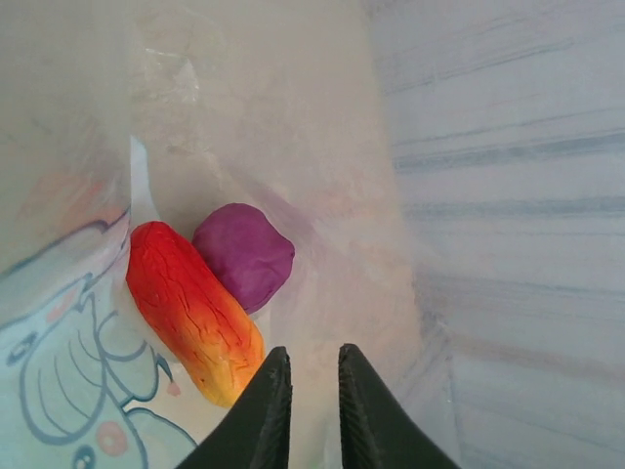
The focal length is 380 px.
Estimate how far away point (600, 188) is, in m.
0.419
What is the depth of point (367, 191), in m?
0.453
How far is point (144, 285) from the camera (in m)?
0.215
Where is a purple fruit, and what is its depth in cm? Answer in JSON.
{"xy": [237, 241], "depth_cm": 24.5}
